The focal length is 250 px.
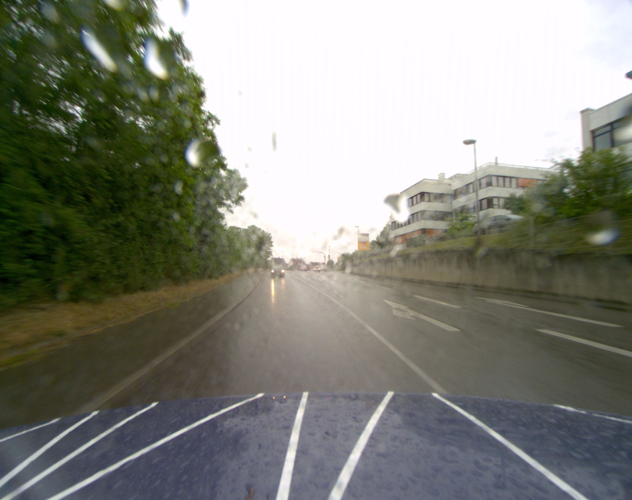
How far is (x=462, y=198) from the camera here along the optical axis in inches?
1679

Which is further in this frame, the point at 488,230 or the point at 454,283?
the point at 454,283

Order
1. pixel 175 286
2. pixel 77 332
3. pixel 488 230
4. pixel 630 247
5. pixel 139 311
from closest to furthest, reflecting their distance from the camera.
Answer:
pixel 77 332 < pixel 139 311 < pixel 630 247 < pixel 175 286 < pixel 488 230

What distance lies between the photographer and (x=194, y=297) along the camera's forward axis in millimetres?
11296

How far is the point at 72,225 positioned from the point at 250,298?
7.87 meters

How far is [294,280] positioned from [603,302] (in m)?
19.7

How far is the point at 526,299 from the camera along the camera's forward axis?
9.91 metres

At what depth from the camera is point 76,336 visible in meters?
4.98

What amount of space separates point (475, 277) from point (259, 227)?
4840cm

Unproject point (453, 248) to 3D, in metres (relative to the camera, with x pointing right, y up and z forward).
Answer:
(8.55, 0.02, 16.08)

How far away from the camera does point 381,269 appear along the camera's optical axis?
29.1m

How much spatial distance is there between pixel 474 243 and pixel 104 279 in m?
19.0

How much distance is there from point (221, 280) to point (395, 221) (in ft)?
141

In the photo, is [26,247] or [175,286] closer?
[26,247]

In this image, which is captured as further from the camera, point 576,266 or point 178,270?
point 178,270

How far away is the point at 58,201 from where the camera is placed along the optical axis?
20.3 feet

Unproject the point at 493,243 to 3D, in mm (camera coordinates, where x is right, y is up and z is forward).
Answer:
(9797, 310, 14417)

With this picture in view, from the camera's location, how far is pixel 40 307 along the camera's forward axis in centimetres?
513

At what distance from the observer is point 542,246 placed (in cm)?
1079

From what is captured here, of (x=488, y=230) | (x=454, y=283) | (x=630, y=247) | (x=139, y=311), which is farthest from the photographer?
(x=454, y=283)

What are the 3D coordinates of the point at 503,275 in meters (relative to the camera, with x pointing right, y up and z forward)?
(8.52, -1.18, 11.79)

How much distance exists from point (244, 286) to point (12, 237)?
519 inches

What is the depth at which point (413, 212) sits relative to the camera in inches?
1845
